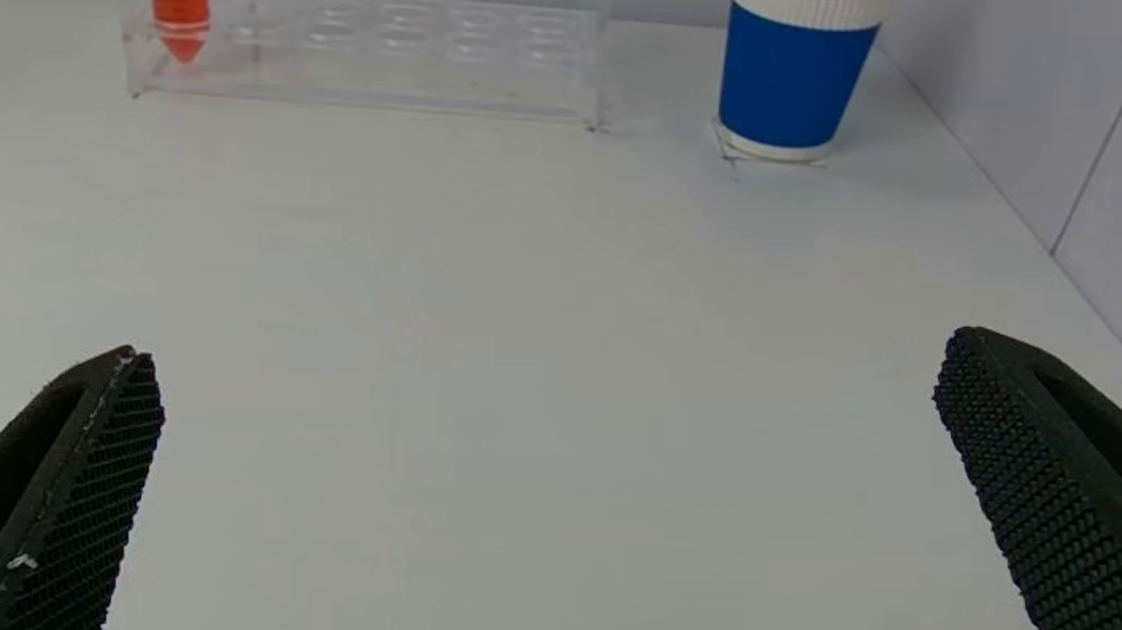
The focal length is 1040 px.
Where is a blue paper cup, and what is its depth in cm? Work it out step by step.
Pixel: (803, 13)
Endpoints: (728, 38), (867, 53)
Apparent size = sqrt((867 - 728)^2 + (53 - 38)^2) = 140 px
True size ≈ 6.3 cm
Depth = focal length * true size / apparent size = 1040 * 6.3 / 140 = 46.8 cm
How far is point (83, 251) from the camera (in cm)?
40.0
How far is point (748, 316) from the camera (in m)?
0.397
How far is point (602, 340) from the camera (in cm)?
37.6
